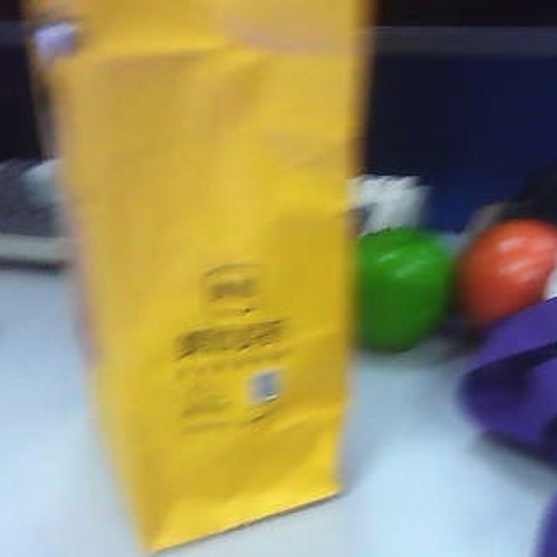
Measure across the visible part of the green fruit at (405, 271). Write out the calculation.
Actual size ≈ 8.0 cm
Opposite edges: (405, 227), (405, 348)
Size in the image = 348 - 227 = 121 px
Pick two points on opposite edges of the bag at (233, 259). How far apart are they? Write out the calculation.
Actual size ≈ 10.6 cm
Opposite edges: (79, 259), (350, 259)
Size in the image = 350 - 79 = 271 px
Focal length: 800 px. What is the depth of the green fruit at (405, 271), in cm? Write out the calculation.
Distance = focal length × actual size / size in the image = 800 × 8.0 / 121 = 52.9 cm
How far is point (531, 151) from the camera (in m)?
0.670
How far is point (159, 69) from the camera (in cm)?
26.8
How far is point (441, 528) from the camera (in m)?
0.377
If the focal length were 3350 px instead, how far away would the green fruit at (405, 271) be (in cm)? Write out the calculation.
Distance = focal length × actual size / size in the image = 3350 × 8.0 / 121 = 221.5 cm
